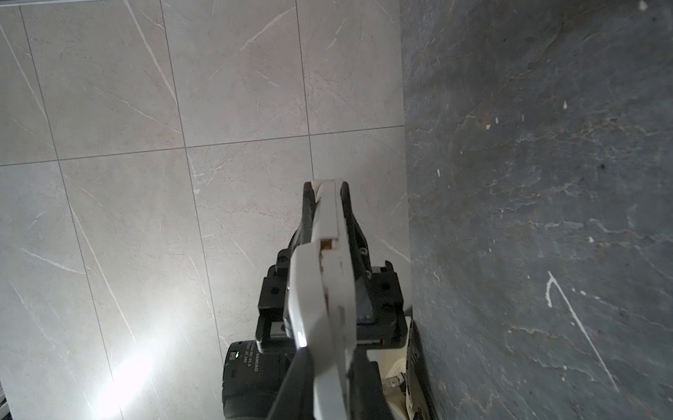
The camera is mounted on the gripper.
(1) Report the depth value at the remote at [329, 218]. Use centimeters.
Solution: It's roughly 13.9 cm from the lens.
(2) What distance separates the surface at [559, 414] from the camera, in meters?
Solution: Depth: 0.233 m.
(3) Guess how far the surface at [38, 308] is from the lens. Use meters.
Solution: Somewhere near 0.649 m.
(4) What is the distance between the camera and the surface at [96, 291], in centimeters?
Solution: Looks like 64.8 cm.
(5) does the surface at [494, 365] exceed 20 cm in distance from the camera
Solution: Yes
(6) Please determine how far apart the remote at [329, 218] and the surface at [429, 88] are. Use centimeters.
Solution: Approximately 33.0 cm.
